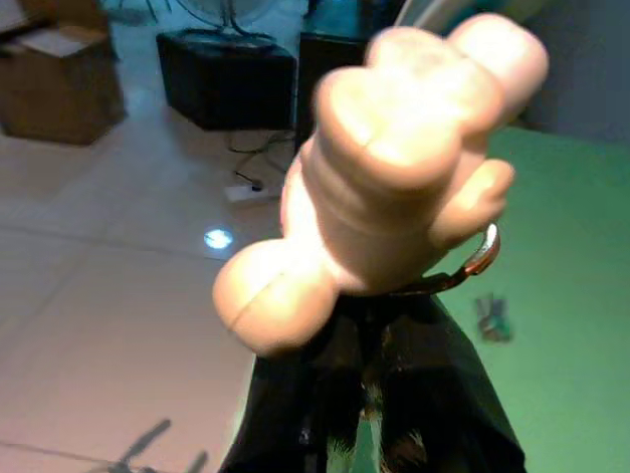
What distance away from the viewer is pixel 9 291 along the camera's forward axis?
909mm

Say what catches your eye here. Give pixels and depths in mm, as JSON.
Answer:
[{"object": "keys", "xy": [493, 319], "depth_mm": 313}]

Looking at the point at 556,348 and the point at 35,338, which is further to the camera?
the point at 35,338

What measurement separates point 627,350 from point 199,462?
672mm

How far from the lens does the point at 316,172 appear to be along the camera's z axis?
0.204 feet

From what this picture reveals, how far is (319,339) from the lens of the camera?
0.206ft

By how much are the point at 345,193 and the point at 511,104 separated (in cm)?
3.3

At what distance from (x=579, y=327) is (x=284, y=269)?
337 mm

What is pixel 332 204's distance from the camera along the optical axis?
0.061m

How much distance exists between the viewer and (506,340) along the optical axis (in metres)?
0.299

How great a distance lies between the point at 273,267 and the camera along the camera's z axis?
0.200ft

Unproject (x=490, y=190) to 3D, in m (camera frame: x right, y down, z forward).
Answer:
(0.027, -0.007, 0.062)

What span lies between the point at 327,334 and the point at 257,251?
0.017 metres

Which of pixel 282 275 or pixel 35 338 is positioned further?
pixel 35 338

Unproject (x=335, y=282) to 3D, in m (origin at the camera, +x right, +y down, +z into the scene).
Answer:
(0.003, 0.007, 0.065)

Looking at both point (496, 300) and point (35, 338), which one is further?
point (35, 338)

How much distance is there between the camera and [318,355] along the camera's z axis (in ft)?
0.201

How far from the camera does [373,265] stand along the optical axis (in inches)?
2.53
